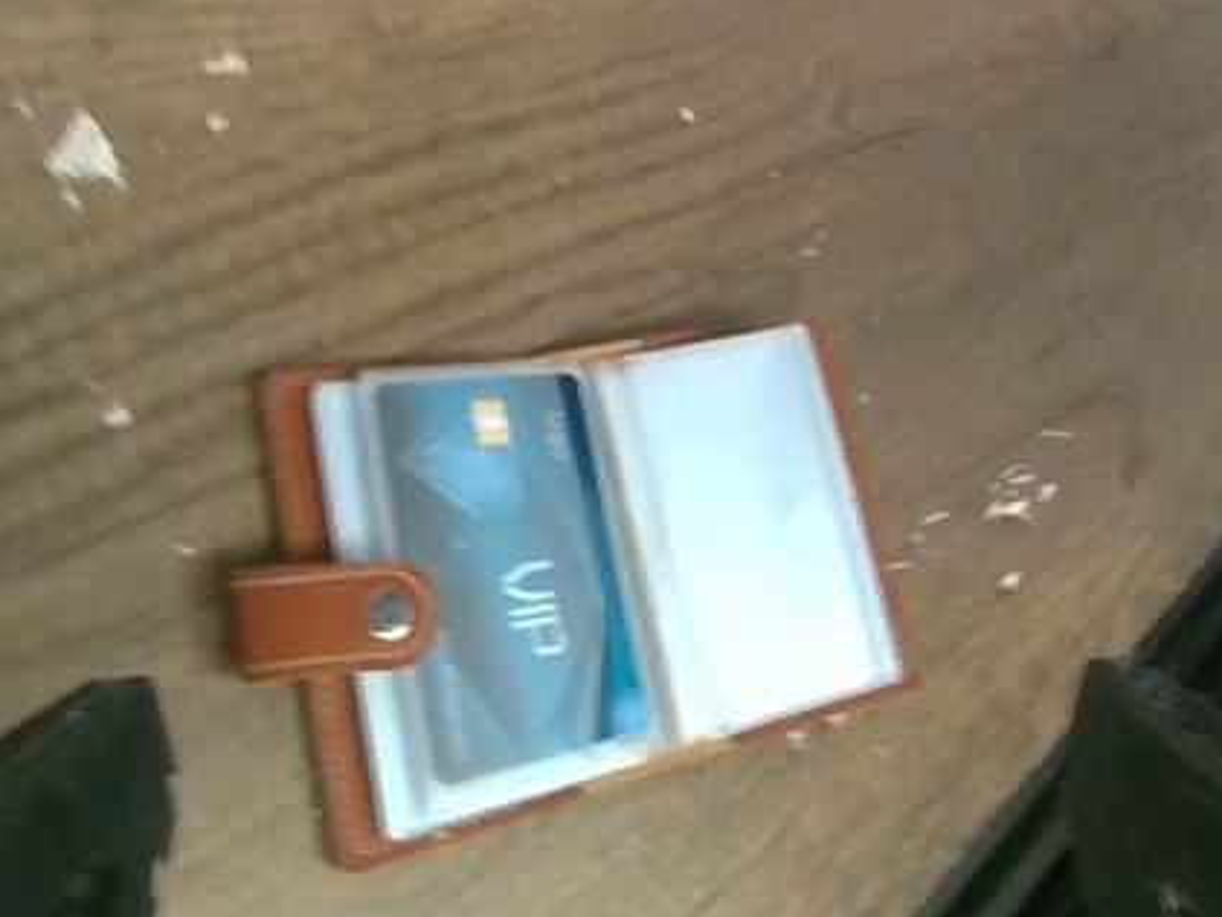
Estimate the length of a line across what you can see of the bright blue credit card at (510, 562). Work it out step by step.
True size ≈ 8.4 cm
Edges: (480, 379), (542, 754)
Size in pixels = sqrt((542 - 480)^2 + (754 - 379)^2) = 380 px
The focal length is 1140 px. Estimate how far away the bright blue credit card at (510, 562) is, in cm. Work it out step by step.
Depth = focal length * true size / size in pixels = 1140 * 8.4 / 380 = 25.2 cm
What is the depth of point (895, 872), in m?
0.301
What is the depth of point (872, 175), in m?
0.394
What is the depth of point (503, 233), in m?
0.299
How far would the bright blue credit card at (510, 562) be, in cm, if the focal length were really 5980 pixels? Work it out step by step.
Depth = focal length * true size / size in pixels = 5980 * 8.4 / 380 = 132.2 cm
